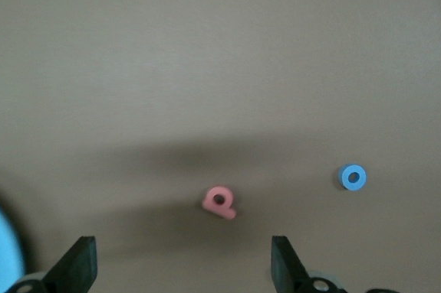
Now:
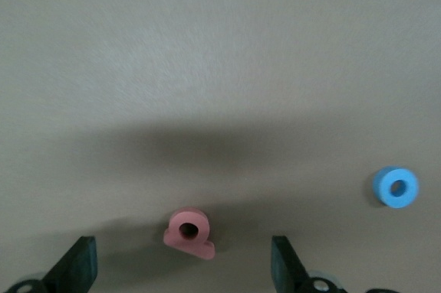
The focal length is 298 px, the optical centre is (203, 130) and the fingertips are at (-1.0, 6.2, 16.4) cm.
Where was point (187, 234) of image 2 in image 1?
[218, 201]
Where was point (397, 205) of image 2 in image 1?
[354, 188]
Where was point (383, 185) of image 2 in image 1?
[343, 176]
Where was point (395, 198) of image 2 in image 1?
[352, 184]
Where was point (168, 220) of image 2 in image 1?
[206, 192]
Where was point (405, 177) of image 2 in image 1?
[357, 170]
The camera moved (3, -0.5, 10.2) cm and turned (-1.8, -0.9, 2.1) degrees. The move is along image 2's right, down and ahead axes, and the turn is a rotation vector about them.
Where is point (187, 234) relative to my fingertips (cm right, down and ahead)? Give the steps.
In image 1: (218, 201)
Lens distortion: small
Corrected for the turn = (218, 201) rotated by (1.8, 0.9, -2.1) degrees = (225, 191)
Parallax in y = 191 - 234 = -43 px
Pixels from centre = 191 - 130 = 61 px
Depth = (focal length * move down - pixels from centre * move ahead) / parallax = (298 * (-0.5) - 61 * 10.2) / (-43) = (-149 - 622.2) / (-43) = -771.2 / (-43) = 17.9 cm
Right of the camera = (x - centre x) * depth / focal length = (187 - 203) * 17.9 / 298 = -1.0 cm
Down from the camera = (y - centre y) * depth / focal length = (234 - 130) * 17.9 / 298 = 6.2 cm
From the fingertips = (right, down, depth) - fingertips = (-1.0, 6.2, 17.9) - (-1.0, 6.2, 16.4) = (0.0, 0.0, 1.5) cm
Between the fingers? maybe
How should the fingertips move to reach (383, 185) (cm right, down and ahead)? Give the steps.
In image 1: (343, 176)
Lens distortion: small
Corrected for the turn = (343, 176) rotated by (1.8, 0.9, -2.1) degrees = (350, 162)
Parallax in x = 350 - 383 = -33 px
Pixels from centre = 350 - 203 = 147 px
Depth = (focal length * move right - pixels from centre * move ahead) / parallax = (298 * 3 - 147 * 10.2) / (-33) = (894 - 1499.4) / (-33) = -605.4 / (-33) = 18.3 cm
Right of the camera = (x - centre x) * depth / focal length = (383 - 203) * 18.3 / 298 = 11.1 cm
Down from the camera = (y - centre y) * depth / focal length = (185 - 130) * 18.3 / 298 = 3.4 cm
From the fingertips = (right, down, depth) - fingertips = (11.1, 3.4, 18.3) - (-1.0, 6.2, 16.4) = (12.1, -2.8, 1.9) cm
Between the fingers? no
